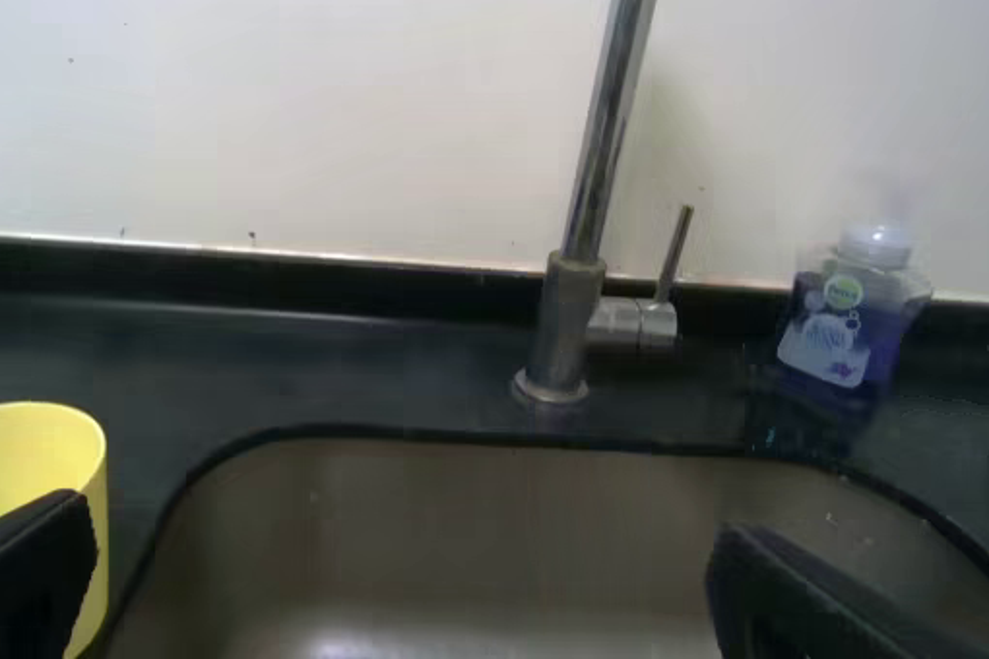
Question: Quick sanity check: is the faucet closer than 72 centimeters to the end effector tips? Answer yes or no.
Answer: Yes.

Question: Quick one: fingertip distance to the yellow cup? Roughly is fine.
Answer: 21 centimeters.

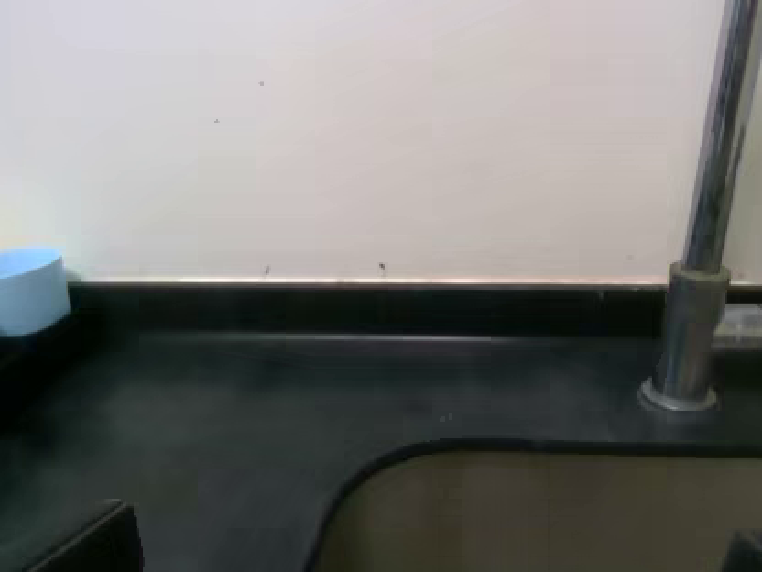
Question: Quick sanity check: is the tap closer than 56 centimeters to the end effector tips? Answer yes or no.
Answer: Yes.

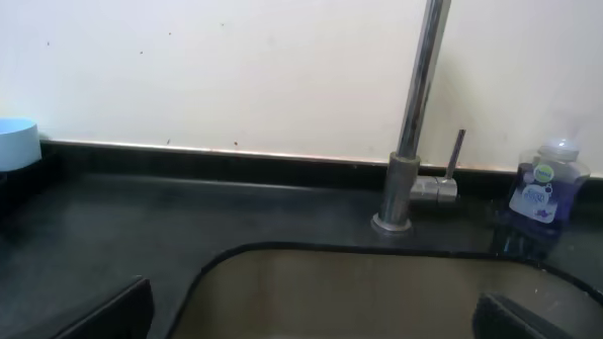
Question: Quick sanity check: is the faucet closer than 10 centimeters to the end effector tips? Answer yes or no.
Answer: No.

